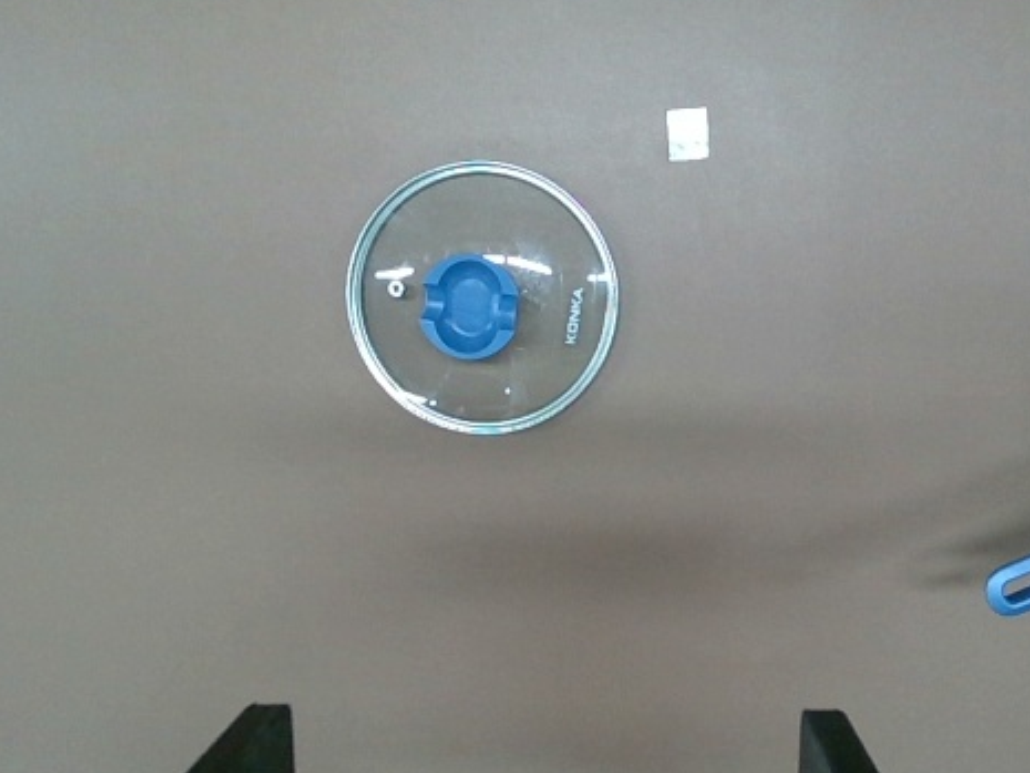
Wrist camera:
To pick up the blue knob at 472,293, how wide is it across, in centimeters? 5.5 centimeters
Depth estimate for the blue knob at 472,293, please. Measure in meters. 0.502 meters
